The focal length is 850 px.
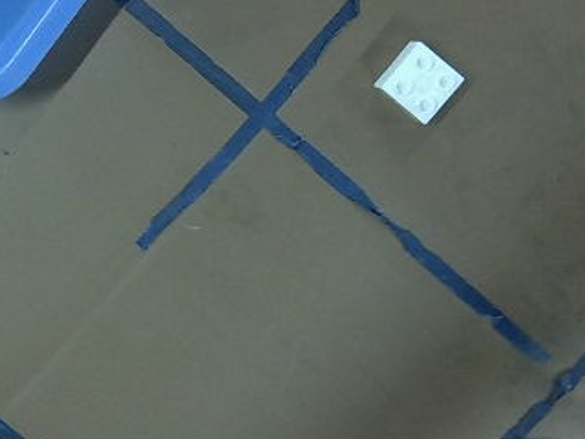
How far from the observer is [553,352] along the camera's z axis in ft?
1.698

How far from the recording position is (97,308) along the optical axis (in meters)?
0.482

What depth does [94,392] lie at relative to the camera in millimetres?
492

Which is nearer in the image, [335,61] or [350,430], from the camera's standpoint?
[335,61]

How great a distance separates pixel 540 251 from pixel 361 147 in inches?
4.66

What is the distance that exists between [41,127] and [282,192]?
140 mm

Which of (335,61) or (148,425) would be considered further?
(148,425)

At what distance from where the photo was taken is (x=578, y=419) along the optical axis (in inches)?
20.79

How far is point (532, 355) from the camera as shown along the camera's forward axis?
517 mm

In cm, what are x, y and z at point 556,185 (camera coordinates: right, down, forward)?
(14.6, -2.0, 49.6)

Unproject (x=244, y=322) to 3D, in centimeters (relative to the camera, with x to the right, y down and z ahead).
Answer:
(-2.8, 5.9, 49.3)

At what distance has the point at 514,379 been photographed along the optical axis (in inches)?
20.42

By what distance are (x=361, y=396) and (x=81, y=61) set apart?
250 mm

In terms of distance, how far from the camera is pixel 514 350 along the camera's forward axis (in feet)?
1.689

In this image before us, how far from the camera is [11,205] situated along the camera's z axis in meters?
0.464

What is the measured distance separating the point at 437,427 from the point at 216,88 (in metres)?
0.235

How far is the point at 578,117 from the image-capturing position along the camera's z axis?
0.490 m

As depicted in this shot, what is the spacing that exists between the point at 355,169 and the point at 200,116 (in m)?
0.092

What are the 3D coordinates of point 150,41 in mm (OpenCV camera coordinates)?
(-77, -97, 454)

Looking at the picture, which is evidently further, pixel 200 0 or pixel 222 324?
pixel 222 324

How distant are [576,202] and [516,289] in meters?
0.059
